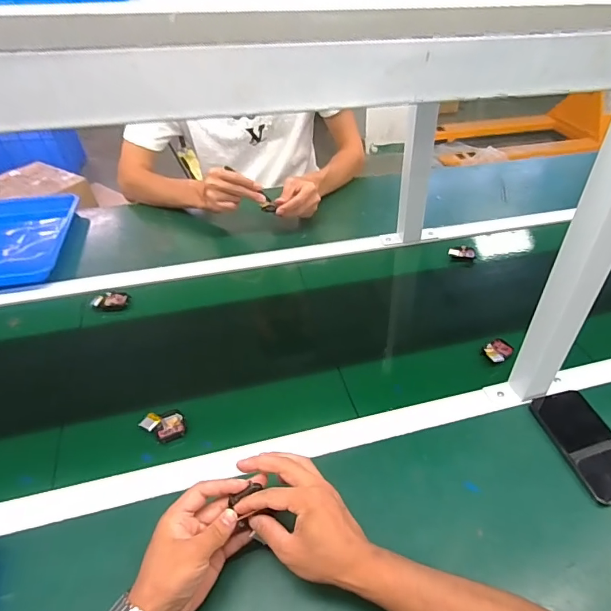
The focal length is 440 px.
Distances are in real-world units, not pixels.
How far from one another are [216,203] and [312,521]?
2.224ft

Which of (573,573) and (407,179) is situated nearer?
(573,573)

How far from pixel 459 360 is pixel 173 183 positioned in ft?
2.221

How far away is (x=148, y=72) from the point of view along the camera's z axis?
1.000 feet

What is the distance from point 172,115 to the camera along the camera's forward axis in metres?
0.323

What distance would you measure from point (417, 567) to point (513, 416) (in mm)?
265

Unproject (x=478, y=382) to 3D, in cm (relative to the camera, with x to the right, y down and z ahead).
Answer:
(25.9, 11.8, 60.9)

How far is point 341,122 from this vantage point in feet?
3.620

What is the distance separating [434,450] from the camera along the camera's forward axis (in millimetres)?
494

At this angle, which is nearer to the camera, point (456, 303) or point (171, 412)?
point (171, 412)

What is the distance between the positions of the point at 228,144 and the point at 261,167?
3.32 inches

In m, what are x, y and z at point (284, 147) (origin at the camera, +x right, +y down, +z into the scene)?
(-0.035, -0.352, 1.118)

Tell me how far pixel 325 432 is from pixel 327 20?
41.1cm

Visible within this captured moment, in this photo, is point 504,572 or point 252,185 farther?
point 252,185

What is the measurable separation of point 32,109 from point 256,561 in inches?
15.79

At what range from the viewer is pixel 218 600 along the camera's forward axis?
1.282ft

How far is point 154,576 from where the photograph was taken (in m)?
0.351

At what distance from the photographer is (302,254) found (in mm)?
869

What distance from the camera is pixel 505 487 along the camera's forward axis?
442 millimetres

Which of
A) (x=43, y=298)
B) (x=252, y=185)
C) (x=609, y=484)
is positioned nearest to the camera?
(x=609, y=484)

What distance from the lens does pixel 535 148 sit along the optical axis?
235.6cm

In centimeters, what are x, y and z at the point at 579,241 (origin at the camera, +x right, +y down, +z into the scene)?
(27.9, -6.2, 42.8)

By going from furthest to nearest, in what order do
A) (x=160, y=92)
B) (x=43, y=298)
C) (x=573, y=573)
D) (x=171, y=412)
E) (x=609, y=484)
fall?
(x=43, y=298), (x=171, y=412), (x=609, y=484), (x=573, y=573), (x=160, y=92)
